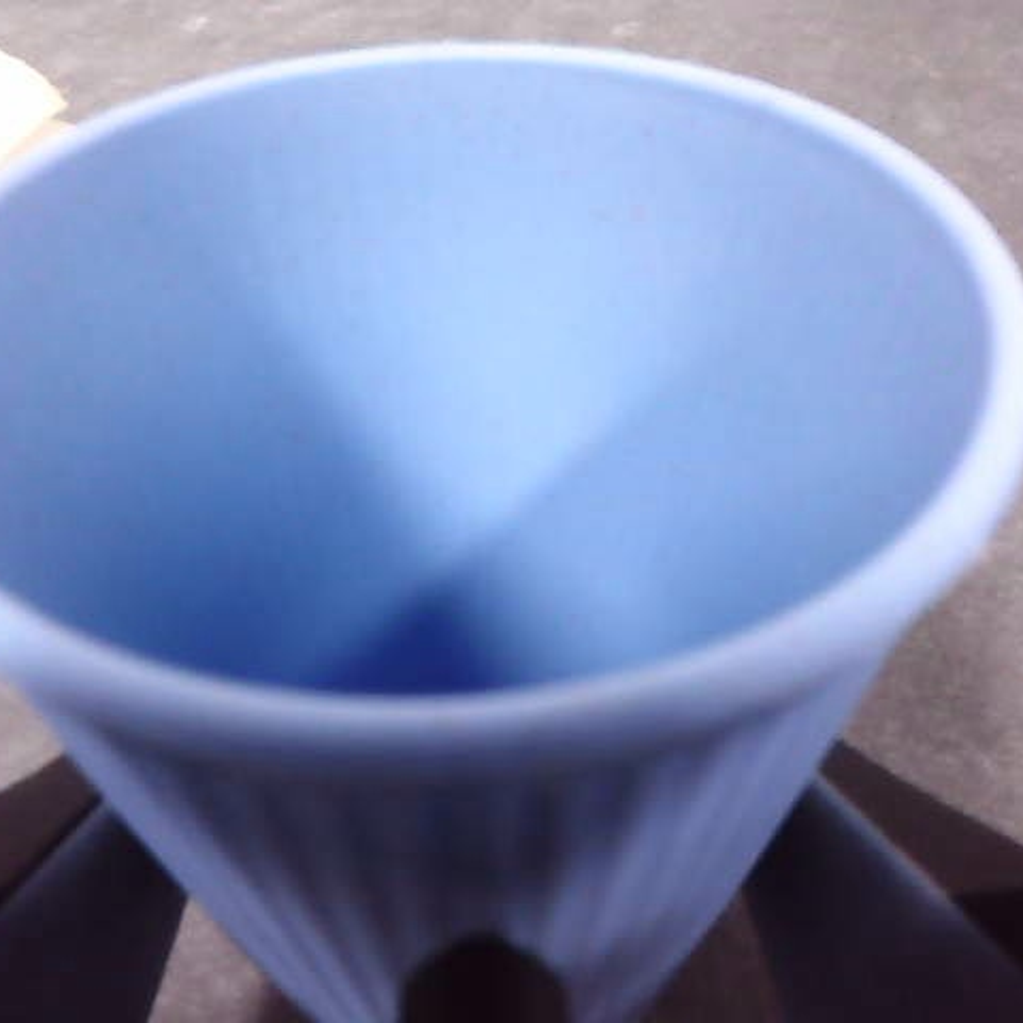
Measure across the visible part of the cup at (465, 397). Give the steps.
True size ≈ 8.0 cm
Edge pixels: (128, 820), (723, 76)
Apparent size = √((723 − 128)² + (820 − 76)²) = 953 px
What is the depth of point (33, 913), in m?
0.055
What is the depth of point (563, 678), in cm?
13.2
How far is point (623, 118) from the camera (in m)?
0.095
